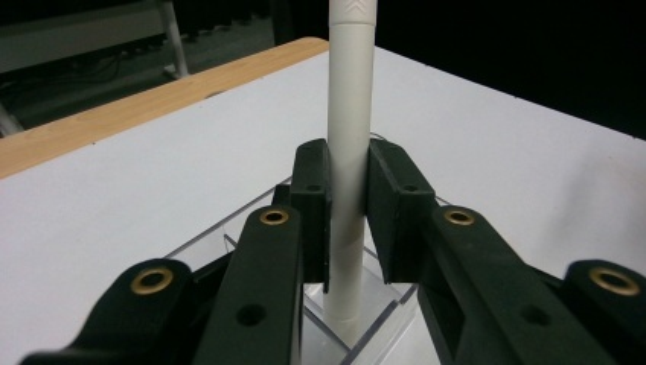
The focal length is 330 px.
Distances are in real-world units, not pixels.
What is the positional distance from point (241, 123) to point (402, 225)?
29.3cm

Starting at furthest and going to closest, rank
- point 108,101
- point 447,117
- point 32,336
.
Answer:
point 108,101, point 447,117, point 32,336

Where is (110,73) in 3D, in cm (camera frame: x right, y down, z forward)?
(-109.3, -56.2, 168.7)

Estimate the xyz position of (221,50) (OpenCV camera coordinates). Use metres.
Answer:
(-0.599, -0.780, 1.947)

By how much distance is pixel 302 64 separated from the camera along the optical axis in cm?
44.8

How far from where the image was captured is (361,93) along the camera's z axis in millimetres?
89

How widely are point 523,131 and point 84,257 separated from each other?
0.413m

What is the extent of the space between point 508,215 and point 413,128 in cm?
13.0

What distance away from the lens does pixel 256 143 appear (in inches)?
12.47

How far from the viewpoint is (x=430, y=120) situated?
1.188 feet

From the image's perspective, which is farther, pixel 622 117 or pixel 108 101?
pixel 108 101

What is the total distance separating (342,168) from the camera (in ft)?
0.307

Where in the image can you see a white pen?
(349, 143)

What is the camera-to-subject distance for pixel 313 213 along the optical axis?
0.075 m

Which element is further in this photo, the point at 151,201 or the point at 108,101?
the point at 108,101

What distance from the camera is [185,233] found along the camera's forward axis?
23.7cm

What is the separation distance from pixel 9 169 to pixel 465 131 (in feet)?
1.441

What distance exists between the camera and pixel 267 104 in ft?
1.210
